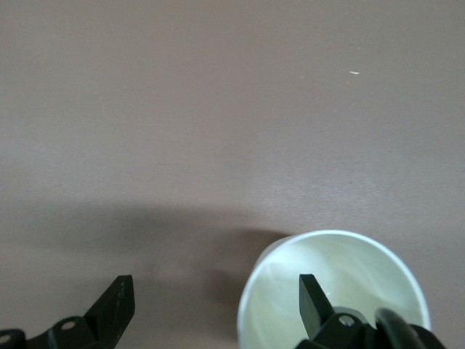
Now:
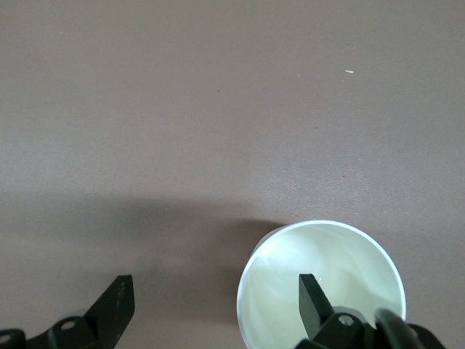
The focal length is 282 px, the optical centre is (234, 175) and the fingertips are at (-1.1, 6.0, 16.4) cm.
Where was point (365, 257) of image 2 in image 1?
[377, 270]
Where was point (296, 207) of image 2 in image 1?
[301, 216]
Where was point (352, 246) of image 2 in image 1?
[363, 257]
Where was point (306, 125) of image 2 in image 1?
[309, 129]
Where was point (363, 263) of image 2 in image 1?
[375, 276]
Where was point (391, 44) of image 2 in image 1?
[397, 44]
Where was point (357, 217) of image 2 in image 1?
[365, 226]
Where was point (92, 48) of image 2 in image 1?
[86, 51]
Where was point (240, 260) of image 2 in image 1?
[242, 273]
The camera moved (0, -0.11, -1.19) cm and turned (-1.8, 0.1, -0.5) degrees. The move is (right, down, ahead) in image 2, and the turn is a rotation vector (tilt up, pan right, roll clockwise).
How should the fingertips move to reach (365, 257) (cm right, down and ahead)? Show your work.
Match in image 1: (377, 270)
Lens distortion: small
Corrected for the turn = (377, 270) rotated by (1.8, -0.1, 0.5) degrees = (374, 261)
Shift in x = 374 - 365 = 9 px, too small to triangulate
Depth ≈ 17.7 cm
Right of the camera = (x - centre x) × depth / focal length = (365 - 234) × 17.7 / 282 = 8.2 cm
Down from the camera = (y - centre y) × depth / focal length = (257 - 175) × 17.7 / 282 = 5.1 cm
From the fingertips = (right, down, depth) - fingertips = (8.2, 5.1, 17.7) - (-1.1, 6.0, 16.4) = (9.3, -0.9, 1.3) cm
Would closing now pinch that exact spot? no
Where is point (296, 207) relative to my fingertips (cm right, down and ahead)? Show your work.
Match in image 1: (301, 216)
Lens distortion: small
Corrected for the turn = (301, 216) rotated by (1.8, -0.1, 0.5) degrees = (300, 208)
Shift in x = 300 - 296 = 4 px, too small to triangulate
Depth ≈ 21.0 cm
Right of the camera = (x - centre x) × depth / focal length = (296 - 234) × 21.0 / 282 = 4.6 cm
Down from the camera = (y - centre y) × depth / focal length = (207 - 175) × 21.0 / 282 = 2.4 cm
From the fingertips = (right, down, depth) - fingertips = (4.6, 2.4, 21.0) - (-1.1, 6.0, 16.4) = (5.7, -3.6, 4.6) cm
Would closing now pinch that exact spot? no
